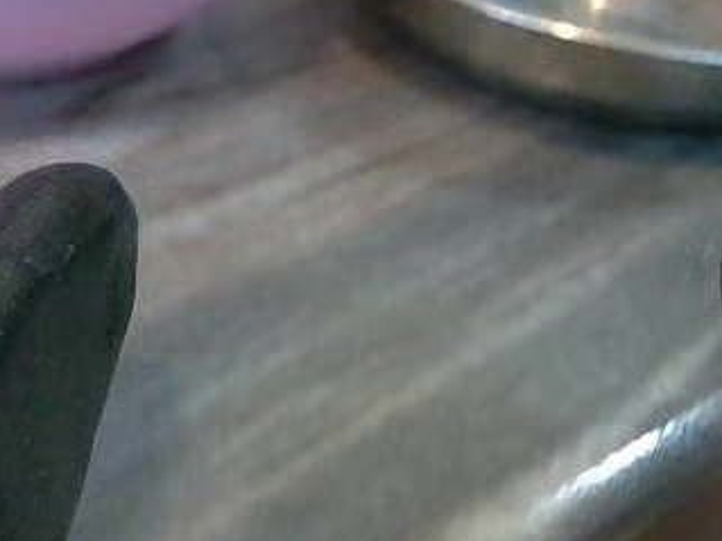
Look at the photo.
Question: What distance is point (548,469) from the camera at (centimetres)? Number only.
Answer: 13.9

Question: Find the distance between point (381,340) and the camera. [centimetres] Number only.
Answer: 15.1

Question: Checking: how far is point (202,62) from my camera right now (centimetres)? Number only.
Answer: 20.8

Question: What's the camera depth reading for point (329,168) (centimetres)? Number only.
Answer: 18.4

Question: Range to point (157,408) (centimetres)? Number only.
Answer: 13.6

Question: Point (71,433) or point (410,365), farther from camera?
Answer: point (410,365)

Question: Say how far point (157,408) is from point (410,365). [centimetres] Number only.
Answer: 4.0

